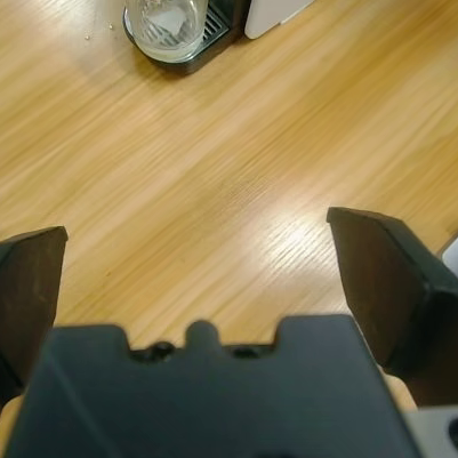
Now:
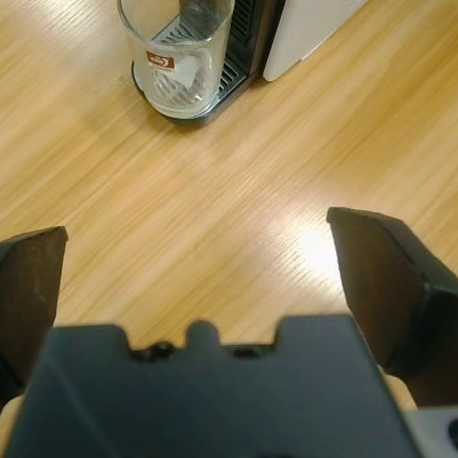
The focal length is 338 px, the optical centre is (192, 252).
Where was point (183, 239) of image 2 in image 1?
[163, 176]
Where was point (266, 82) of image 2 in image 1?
[248, 40]
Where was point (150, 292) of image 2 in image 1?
[129, 223]
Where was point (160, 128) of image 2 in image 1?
[147, 75]
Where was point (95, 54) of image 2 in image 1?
[90, 5]
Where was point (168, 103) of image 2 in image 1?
[154, 45]
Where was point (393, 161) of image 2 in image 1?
[360, 119]
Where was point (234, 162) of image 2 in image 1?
[215, 110]
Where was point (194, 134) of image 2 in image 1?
[179, 82]
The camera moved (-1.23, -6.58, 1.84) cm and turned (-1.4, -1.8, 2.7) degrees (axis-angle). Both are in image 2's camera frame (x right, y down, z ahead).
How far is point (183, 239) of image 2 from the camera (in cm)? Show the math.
In image 1: (163, 176)
Lens distortion: small
Without the rotation = (163, 176) rotated by (1.4, 1.8, -2.7) degrees = (170, 169)
Parallax in y = 169 − 239 = -70 px
Pixels from centre = 169 − 252 = -83 px
Depth = (focal length × move down − pixels from centre × move ahead) / parallax = (338 × (-6.58) − (-83) × 1.84) / (-70) = (-2224.04 − (-152.72)) / (-70) = -2071.32 / (-70) = 29.6 cm
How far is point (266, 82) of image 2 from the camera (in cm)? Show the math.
In image 1: (248, 40)
Lens distortion: small
Without the rotation = (248, 40) rotated by (1.4, 1.8, -2.7) degrees = (249, 24)
Parallax in y = 24 − 82 = -58 px
Pixels from centre = 24 − 252 = -228 px
Depth = (focal length × move down − pixels from centre × move ahead) / parallax = (338 × (-6.58) − (-228) × 1.84) / (-58) = (-2224.04 − (-419.52)) / (-58) = -1804.52 / (-58) = 31.1 cm
